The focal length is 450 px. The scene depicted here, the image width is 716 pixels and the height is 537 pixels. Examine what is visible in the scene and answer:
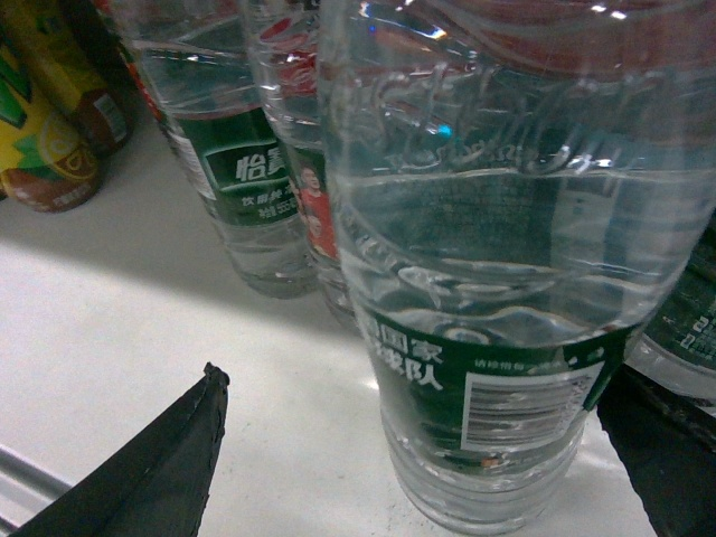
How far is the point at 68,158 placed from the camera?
31.5cm

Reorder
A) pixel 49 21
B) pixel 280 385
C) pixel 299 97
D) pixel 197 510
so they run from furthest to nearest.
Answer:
pixel 49 21 > pixel 280 385 > pixel 299 97 > pixel 197 510

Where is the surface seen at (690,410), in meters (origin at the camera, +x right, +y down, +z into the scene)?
(0.056, 0.022, 0.077)

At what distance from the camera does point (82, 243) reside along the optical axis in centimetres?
31.0

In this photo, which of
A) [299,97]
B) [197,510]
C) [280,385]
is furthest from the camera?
[280,385]

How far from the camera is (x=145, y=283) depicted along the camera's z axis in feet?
0.909

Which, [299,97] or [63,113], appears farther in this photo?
[63,113]

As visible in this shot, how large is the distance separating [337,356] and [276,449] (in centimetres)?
5.2

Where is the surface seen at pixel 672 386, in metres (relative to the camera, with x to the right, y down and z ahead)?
(0.106, 0.037, 0.153)

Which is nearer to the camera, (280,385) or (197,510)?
(197,510)

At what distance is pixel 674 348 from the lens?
0.139 meters

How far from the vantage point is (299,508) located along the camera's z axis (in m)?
0.182

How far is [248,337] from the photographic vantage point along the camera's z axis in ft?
0.790

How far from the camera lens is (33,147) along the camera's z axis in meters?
0.298

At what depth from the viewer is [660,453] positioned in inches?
3.15

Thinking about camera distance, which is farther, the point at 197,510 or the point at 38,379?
the point at 38,379

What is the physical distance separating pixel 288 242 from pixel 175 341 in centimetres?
8.9

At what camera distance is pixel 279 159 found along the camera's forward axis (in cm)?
18.6

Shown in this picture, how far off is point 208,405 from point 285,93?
0.096 m

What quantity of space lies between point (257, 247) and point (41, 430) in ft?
0.459

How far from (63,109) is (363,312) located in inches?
14.05

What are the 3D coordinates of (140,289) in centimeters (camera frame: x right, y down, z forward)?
(-13.8, 0.6, 27.5)

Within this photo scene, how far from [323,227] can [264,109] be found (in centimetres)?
4.6
